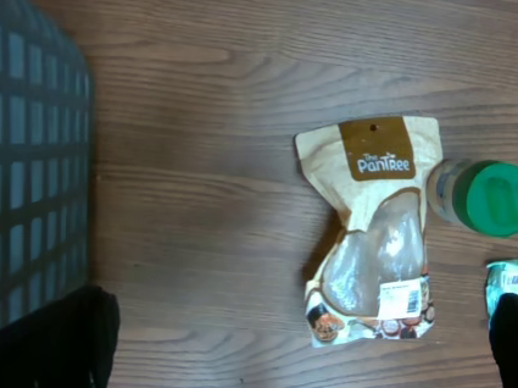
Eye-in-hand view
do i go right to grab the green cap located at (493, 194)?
Yep.
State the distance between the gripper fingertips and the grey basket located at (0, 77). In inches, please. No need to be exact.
~8 inches.
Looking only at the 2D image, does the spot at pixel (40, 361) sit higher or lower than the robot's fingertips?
Lower.
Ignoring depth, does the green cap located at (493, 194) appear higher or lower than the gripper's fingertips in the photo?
Higher.
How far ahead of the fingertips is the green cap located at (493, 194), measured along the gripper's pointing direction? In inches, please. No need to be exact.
~9 inches.
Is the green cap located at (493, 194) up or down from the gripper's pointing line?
Down.
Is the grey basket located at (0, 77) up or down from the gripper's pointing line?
Up.
